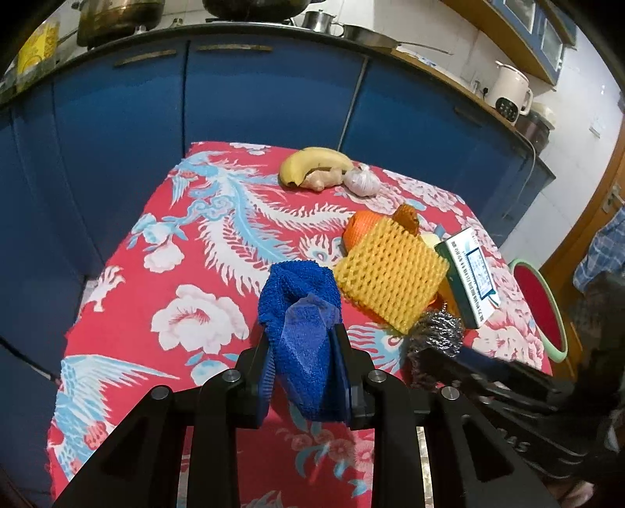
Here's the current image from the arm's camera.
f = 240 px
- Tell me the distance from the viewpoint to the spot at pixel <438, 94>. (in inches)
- Roughly 17.5 in
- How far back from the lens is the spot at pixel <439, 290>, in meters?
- Roughly 0.213 m
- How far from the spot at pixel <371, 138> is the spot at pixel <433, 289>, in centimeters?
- Roughly 50.2 cm
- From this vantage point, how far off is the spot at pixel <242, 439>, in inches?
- Roughly 4.7 in
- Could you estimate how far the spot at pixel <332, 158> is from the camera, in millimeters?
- Roughly 350 mm
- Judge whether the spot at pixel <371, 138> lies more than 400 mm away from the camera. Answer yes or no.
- Yes
